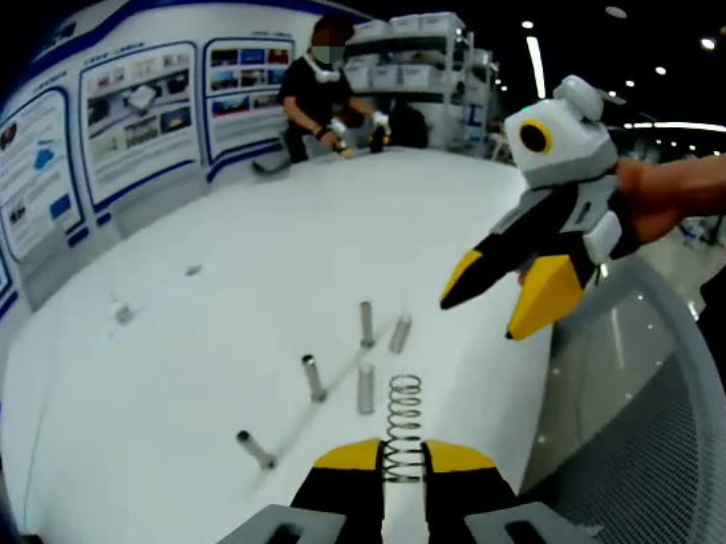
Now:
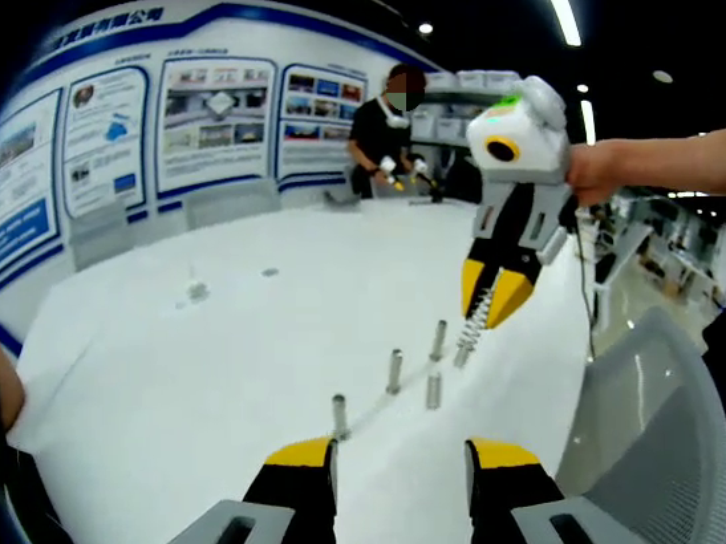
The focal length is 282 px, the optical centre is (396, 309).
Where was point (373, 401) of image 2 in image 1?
[297, 415]
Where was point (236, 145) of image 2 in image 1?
[165, 135]
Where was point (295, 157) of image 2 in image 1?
[226, 132]
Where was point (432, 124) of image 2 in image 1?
[366, 73]
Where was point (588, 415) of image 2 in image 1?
[559, 388]
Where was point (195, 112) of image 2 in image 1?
[118, 113]
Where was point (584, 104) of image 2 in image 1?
[530, 40]
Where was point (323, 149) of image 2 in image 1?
[254, 118]
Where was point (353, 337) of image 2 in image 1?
[275, 334]
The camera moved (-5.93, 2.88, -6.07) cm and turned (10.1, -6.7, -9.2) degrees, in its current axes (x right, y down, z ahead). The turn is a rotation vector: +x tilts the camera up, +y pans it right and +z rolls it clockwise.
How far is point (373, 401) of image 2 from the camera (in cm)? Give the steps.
Match in image 1: (297, 415)
Lens distortion: too large to triangulate
Depth ≈ 30.0 cm
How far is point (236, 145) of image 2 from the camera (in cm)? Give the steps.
Match in image 1: (165, 135)
Lens distortion: too large to triangulate
Depth ≈ 162.5 cm
